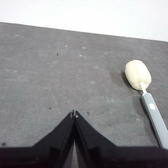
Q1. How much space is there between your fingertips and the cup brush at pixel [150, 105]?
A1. 23.7 centimetres.

